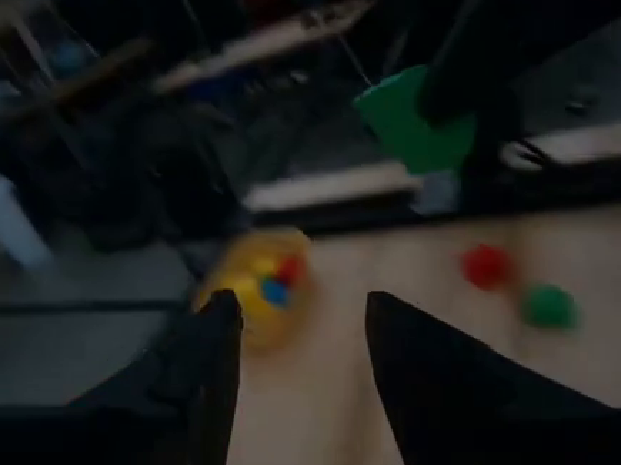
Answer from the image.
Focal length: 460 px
> Kindly provide the distance between the green block @ (411, 116) and the surface at (50, 264).
3.5 metres
> Kindly provide the distance between the surface at (370, 271) and the surface at (179, 246).
2.3 metres
> Kindly provide the distance between the surface at (153, 174) and the surface at (576, 367).
2.4 metres
